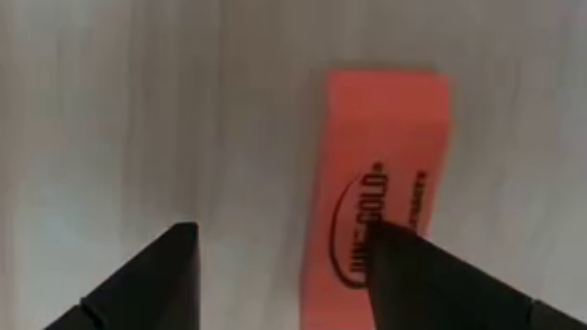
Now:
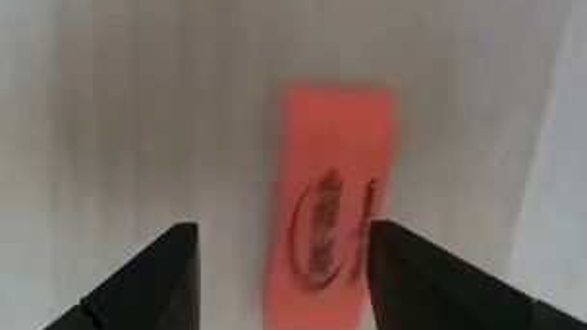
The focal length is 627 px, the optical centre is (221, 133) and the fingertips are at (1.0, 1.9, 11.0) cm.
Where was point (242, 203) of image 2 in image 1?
[287, 193]
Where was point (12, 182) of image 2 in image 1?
[73, 147]
